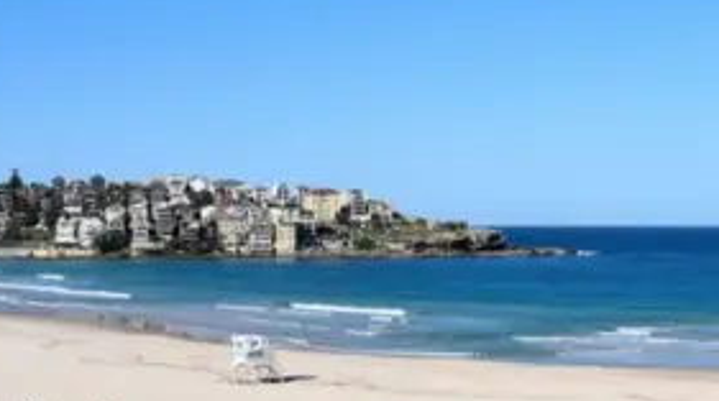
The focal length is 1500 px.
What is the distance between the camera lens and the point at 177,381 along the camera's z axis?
56.7 m

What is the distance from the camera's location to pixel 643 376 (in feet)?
189

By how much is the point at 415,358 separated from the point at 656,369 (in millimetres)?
11227

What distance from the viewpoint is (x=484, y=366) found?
62513mm

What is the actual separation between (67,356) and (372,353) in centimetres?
1364

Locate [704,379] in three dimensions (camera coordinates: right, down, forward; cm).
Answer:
(1329, 691, 5668)

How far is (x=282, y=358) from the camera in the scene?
66.6m

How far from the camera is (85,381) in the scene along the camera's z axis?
2253 inches

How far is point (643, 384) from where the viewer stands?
54853mm

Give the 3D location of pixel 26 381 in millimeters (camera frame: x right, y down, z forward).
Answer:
(-12393, 6816, 57297)

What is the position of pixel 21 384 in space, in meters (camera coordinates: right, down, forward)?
(-12.38, 6.80, 56.39)

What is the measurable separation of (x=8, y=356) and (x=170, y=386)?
1445 cm

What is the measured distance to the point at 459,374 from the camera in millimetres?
59242

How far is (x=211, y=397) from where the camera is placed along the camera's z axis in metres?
51.8

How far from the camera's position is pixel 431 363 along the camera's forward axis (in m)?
63.8
